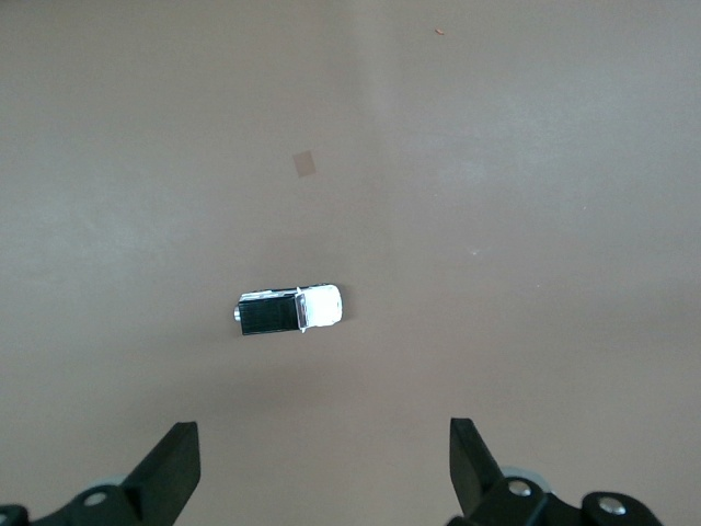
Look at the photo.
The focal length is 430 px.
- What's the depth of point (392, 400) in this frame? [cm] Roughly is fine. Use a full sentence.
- The z-distance from the camera to point (392, 400) is 57 centimeters.
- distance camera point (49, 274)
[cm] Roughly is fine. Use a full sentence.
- Point (49, 274) appears at a camera distance of 57 centimeters.
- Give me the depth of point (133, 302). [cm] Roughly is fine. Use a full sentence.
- The estimated depth of point (133, 302) from the camera is 57 centimeters.
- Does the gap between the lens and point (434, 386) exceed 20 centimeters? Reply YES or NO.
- YES
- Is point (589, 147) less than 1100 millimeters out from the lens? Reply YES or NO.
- YES
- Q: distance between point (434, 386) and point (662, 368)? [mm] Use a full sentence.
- Measured point to point, point (434, 386) and point (662, 368) are 297 millimeters apart.
